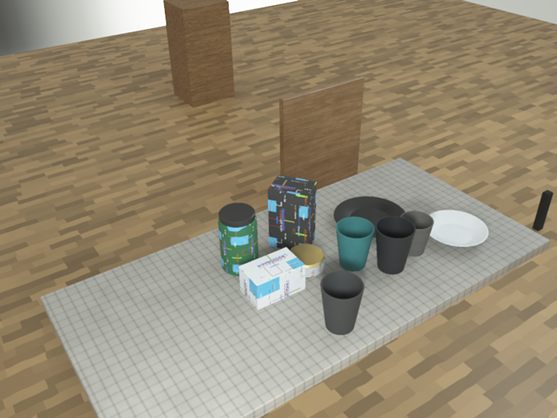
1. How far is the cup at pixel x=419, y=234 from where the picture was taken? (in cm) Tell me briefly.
Estimated at 126 cm.
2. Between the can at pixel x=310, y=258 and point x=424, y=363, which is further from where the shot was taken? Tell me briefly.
Farther: point x=424, y=363
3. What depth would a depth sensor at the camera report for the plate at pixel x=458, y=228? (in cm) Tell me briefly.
Roughly 139 cm.
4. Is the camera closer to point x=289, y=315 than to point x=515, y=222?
Yes.
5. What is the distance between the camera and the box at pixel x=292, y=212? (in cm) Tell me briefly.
Close to 127 cm.
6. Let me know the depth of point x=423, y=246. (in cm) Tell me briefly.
129 cm from the camera.
